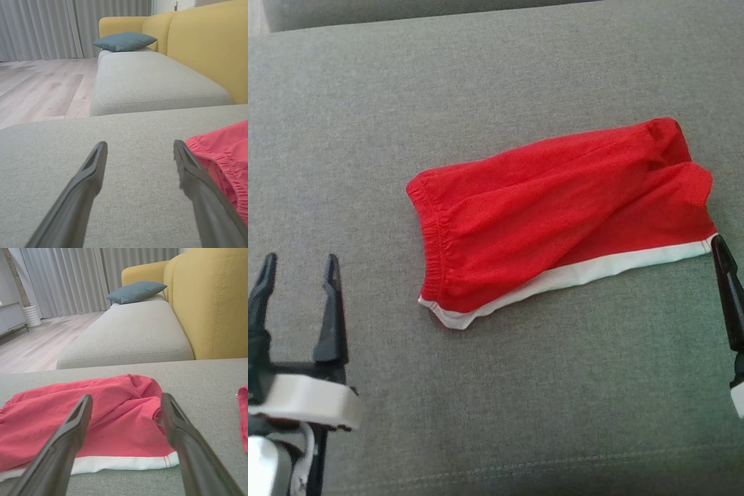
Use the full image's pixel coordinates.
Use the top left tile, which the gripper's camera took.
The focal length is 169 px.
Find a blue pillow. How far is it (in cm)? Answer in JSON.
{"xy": [124, 40], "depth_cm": 153.8}
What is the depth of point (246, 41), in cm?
61.3
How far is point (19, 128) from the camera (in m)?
0.386
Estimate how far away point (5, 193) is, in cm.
22.3
